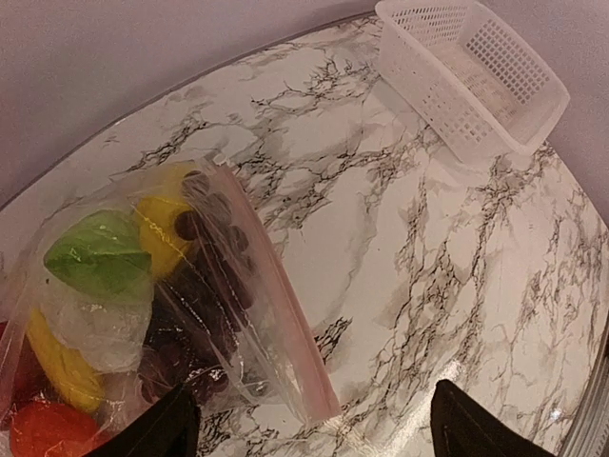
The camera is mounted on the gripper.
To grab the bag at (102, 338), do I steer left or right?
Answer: Left, that's it.
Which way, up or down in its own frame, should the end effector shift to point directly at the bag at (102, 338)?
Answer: Shift down.
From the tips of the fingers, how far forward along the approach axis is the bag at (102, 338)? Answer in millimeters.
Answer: Roughly 67 millimetres ahead of the tips.
